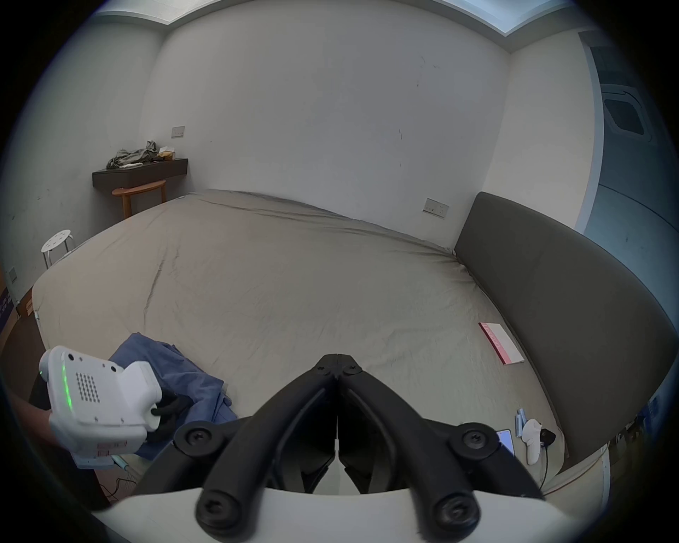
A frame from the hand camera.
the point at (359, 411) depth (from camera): 6.8 cm
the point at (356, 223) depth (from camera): 127.7 cm
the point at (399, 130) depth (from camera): 103.5 cm
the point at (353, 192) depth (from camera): 127.7 cm
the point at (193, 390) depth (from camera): 23.5 cm
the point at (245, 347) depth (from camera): 37.6 cm
